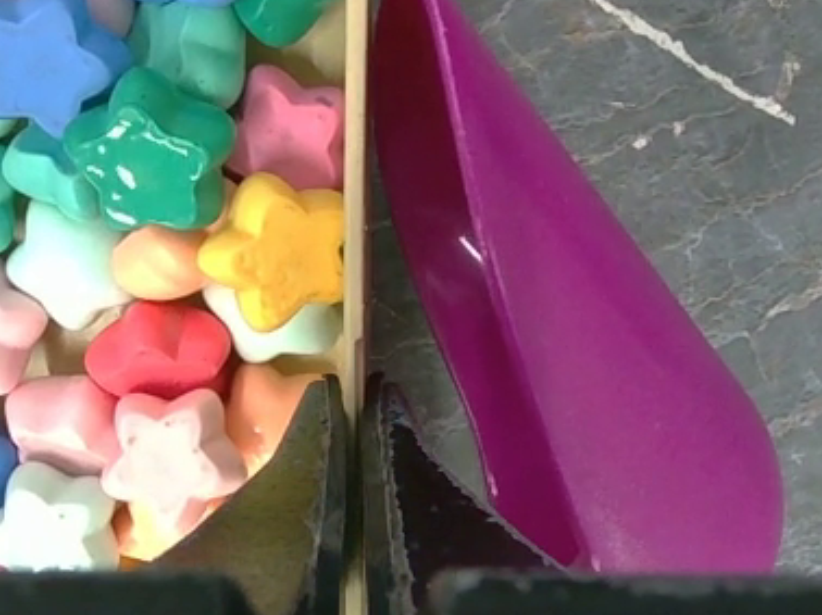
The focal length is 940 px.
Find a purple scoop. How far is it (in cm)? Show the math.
Position in the image: (627, 450)
Opposite edges: (451, 366), (627, 236)
Size in pixels = sqrt((627 - 451)**2 + (366 - 236)**2) = 219 px
Real size ~ 4.0 cm
Distance from the camera = focal length * real size / size in pixels = 940 * 4.0 / 219 = 17.2 cm
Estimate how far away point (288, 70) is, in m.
0.145
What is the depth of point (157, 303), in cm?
14.8
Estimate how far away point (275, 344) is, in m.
0.151
